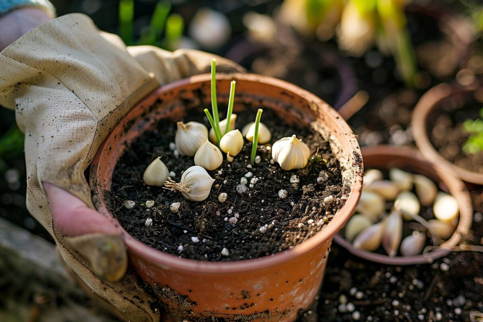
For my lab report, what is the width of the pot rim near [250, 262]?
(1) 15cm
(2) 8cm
1
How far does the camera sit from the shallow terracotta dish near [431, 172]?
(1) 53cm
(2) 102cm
1
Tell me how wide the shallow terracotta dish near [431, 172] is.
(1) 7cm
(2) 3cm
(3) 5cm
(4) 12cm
4
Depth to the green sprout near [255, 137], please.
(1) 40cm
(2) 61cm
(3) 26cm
1
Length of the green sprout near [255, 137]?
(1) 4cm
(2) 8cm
1
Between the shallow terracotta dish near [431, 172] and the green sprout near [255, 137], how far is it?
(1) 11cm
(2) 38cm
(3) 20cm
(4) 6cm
3
